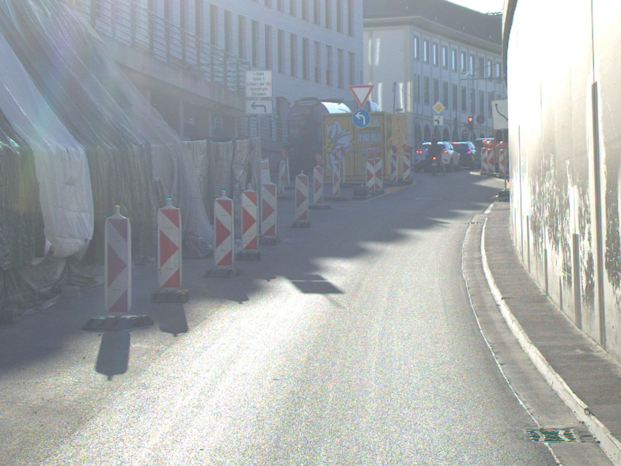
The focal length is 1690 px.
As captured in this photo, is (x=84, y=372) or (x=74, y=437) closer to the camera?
(x=74, y=437)

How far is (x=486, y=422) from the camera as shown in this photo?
1165 centimetres

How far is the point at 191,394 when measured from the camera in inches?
511

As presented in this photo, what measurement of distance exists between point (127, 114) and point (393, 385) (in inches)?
634

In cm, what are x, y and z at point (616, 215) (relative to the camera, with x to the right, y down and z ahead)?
(265, -15, 1463)

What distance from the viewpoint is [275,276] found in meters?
26.0

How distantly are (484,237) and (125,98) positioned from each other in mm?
9019

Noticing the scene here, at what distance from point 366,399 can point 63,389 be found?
2.39 m

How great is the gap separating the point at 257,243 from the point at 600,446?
19185mm

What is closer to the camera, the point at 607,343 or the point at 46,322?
the point at 607,343

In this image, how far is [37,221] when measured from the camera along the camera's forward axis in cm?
1983

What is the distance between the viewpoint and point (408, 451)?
10351 mm

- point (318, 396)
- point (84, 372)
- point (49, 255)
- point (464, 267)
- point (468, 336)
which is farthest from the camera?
point (464, 267)

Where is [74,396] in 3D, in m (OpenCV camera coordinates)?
(-1.80, 1.23, 12.88)

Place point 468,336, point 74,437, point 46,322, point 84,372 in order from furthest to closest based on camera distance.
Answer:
point 46,322, point 468,336, point 84,372, point 74,437

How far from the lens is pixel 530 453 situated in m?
10.3

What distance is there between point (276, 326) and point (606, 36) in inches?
213

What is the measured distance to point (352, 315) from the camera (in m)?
19.8

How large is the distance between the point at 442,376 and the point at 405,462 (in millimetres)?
4328

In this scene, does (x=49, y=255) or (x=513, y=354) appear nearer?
(x=513, y=354)

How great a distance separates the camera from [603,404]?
11.7 metres

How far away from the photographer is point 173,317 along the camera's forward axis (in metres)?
19.5

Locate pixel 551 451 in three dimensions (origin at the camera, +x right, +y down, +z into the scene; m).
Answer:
(1.47, 1.33, 10.33)
